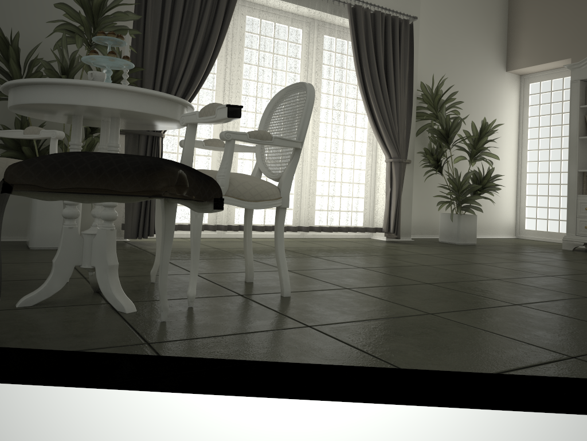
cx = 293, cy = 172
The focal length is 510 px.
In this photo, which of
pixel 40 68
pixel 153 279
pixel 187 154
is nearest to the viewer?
pixel 187 154

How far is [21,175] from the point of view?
5.00 feet

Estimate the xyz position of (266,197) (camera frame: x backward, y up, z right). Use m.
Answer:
(-2.27, -0.11, -0.12)

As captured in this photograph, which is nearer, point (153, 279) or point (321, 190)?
point (153, 279)

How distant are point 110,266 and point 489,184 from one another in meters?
5.10

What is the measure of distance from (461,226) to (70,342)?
5175mm

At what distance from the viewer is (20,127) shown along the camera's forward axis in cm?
380

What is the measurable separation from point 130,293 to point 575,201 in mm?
5474

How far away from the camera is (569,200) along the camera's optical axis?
19.7ft

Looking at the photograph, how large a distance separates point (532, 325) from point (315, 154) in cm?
361

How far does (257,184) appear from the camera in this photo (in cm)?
227

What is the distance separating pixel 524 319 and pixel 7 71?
3785 millimetres

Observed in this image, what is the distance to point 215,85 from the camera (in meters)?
4.89

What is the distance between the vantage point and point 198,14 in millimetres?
4544

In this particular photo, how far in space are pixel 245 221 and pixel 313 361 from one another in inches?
50.6

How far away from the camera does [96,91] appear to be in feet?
5.78

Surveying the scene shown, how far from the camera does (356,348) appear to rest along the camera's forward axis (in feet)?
5.27

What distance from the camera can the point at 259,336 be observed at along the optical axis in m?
1.68

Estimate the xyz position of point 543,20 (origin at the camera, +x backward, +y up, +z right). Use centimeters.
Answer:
(-718, 215, 354)

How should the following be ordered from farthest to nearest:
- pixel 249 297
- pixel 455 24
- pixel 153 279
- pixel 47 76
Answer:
pixel 455 24
pixel 47 76
pixel 153 279
pixel 249 297

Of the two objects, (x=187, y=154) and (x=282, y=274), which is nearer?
(x=187, y=154)

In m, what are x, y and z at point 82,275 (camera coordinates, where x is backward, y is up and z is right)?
(-2.63, -0.54, -1.10)

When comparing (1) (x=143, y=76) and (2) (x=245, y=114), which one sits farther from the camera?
(2) (x=245, y=114)
